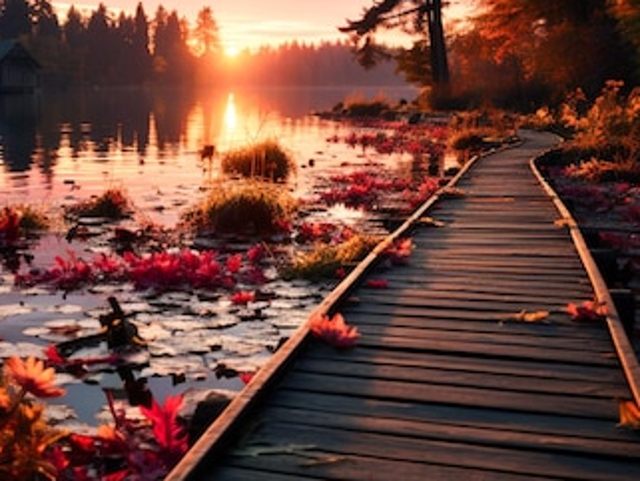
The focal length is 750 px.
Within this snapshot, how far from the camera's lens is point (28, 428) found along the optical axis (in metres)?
2.75

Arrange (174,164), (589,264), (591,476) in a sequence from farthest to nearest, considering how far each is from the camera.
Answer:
(174,164) → (589,264) → (591,476)

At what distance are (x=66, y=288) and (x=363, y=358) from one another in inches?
162

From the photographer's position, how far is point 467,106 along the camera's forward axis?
38.9 m

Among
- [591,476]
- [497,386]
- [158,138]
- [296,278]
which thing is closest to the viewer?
[591,476]

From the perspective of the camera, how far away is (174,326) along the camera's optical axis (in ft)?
20.5

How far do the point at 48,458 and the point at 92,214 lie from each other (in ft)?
29.1

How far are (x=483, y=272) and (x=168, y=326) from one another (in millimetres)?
2746

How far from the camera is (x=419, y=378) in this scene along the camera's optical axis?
13.4ft

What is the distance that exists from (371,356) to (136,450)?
144 centimetres

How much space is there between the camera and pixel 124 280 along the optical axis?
783 cm

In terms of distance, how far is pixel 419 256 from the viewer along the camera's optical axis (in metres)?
7.36

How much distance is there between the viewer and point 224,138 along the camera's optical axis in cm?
2973

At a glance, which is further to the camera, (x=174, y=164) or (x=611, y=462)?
(x=174, y=164)

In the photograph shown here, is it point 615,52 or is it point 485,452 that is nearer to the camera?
point 485,452

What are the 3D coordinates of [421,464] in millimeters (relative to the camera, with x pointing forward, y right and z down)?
(3122, 399, 895)

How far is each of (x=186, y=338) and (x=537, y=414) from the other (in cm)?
306

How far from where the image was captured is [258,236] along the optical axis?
34.6 ft

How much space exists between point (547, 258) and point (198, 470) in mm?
5139

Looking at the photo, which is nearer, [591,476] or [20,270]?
[591,476]

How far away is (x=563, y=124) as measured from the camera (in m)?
26.6

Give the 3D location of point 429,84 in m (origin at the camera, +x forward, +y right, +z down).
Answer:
(42.92, 6.10, -8.79)

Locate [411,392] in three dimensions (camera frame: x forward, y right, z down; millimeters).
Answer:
(3891, 451, 761)
